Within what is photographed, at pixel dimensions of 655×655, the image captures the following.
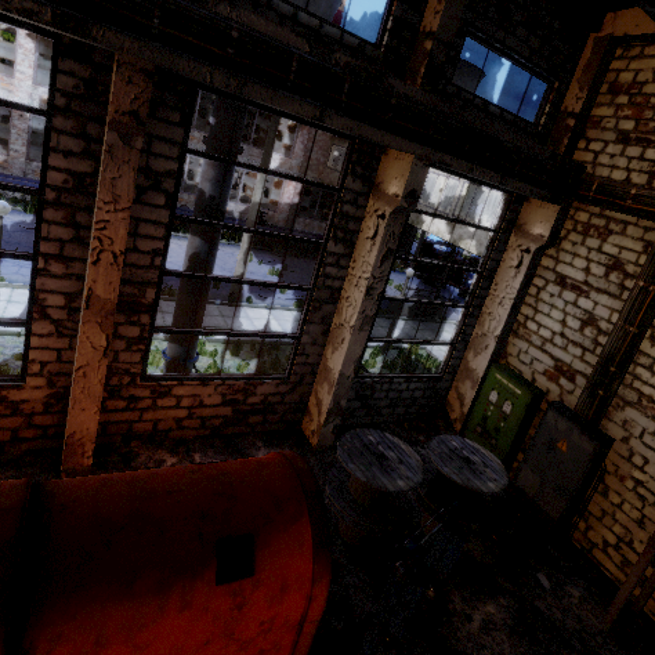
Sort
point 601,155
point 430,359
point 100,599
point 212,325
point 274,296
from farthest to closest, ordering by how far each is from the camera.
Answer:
point 274,296 > point 430,359 > point 212,325 > point 601,155 > point 100,599

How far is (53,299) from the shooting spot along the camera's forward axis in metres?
7.10

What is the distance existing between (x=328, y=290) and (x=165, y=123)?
13.6ft

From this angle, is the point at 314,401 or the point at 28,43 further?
the point at 28,43

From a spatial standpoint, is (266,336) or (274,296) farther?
(274,296)

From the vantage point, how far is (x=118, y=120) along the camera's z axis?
5.46 meters

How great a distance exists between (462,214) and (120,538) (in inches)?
822

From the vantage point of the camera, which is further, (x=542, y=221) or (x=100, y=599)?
(x=542, y=221)

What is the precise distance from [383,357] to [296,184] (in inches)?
618

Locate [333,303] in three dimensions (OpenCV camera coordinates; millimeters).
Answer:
(160, -541, 9249)

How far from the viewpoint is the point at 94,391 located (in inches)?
284

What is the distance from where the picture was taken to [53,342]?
7.40m

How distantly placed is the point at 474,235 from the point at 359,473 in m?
12.1

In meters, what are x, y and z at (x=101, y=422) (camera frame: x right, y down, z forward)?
(-3.93, 1.61, 8.37)

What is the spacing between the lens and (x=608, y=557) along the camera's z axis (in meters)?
8.75

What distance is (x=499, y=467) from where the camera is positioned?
338 inches

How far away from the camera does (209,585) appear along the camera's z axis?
15.9 ft

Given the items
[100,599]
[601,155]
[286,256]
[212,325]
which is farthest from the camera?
[286,256]

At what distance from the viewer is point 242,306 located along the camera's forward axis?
17.5 metres

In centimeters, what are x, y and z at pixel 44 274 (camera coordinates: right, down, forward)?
(-413, -83, 689)

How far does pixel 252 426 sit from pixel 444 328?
47.1ft

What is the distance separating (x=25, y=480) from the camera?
5067mm

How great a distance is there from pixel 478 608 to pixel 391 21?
9863 mm
